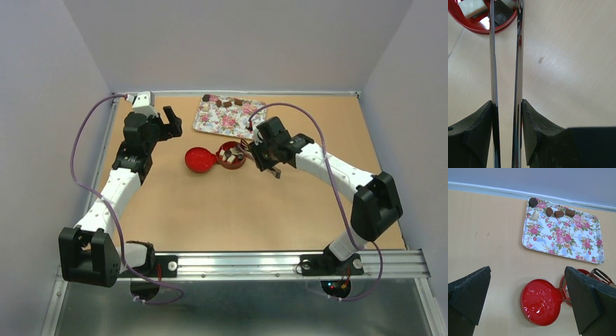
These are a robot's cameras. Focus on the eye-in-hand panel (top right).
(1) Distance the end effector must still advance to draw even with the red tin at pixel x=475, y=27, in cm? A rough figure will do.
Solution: 12 cm
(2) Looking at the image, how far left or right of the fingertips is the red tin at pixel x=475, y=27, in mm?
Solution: 49 mm left
